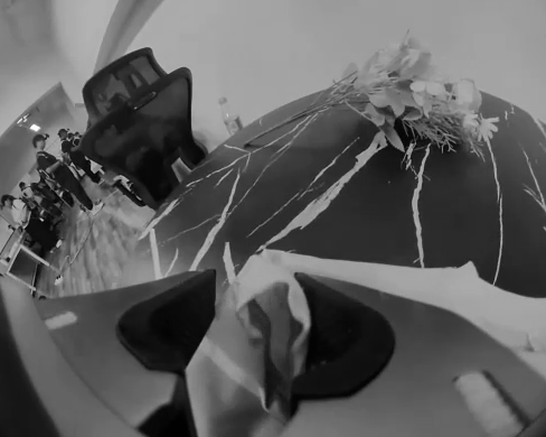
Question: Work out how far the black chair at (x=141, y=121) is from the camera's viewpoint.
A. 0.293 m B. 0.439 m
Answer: B.

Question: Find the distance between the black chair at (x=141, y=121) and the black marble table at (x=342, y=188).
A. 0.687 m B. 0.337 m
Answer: A.

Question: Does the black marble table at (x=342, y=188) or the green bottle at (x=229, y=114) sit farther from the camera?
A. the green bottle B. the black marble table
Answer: A.

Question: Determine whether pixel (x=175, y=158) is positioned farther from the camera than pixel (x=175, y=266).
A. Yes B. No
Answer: A.

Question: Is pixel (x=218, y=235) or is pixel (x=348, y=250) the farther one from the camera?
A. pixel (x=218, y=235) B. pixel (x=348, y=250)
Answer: A.

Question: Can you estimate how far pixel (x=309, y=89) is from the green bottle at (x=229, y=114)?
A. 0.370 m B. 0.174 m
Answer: A.

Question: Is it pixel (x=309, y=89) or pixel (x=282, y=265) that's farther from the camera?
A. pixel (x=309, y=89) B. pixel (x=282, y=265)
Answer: A.

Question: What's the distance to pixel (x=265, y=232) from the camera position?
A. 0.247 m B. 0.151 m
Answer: B.

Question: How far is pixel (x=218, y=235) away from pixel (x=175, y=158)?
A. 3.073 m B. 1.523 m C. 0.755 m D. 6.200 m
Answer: C.

